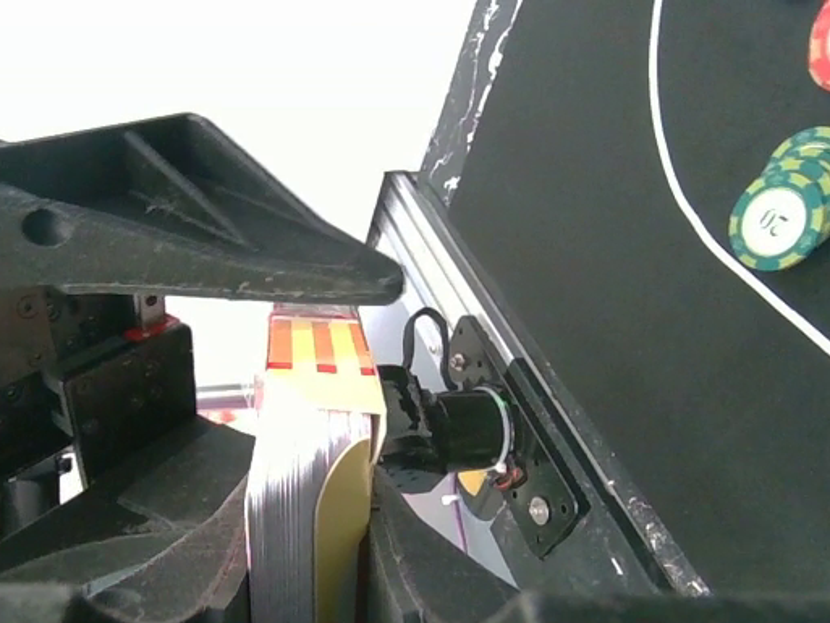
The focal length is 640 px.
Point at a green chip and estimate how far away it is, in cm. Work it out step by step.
Position in the image: (780, 217)
Edges: (743, 196), (813, 249)
Size in pixels = √((813 - 743)² + (249 - 196)²) = 88 px
Real size ≈ 3.8 cm
Depth = focal length × real size / size in pixels = 640 × 3.8 / 88 = 27.6 cm
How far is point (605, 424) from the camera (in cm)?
39.0
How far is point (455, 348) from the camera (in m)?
0.554
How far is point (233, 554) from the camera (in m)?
0.091
